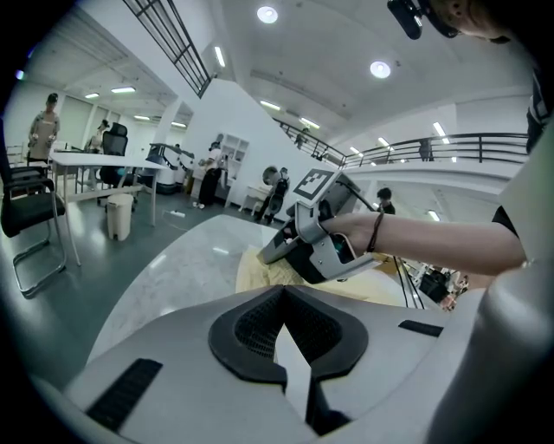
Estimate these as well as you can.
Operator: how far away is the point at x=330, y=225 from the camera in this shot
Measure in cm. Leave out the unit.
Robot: 15.2
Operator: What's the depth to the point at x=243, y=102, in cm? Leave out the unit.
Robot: 298.8
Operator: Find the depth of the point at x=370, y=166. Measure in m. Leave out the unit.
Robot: 3.514
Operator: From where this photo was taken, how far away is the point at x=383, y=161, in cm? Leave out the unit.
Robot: 347.8
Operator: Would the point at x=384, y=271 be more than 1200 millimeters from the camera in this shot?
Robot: no
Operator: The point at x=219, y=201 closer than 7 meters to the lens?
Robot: yes
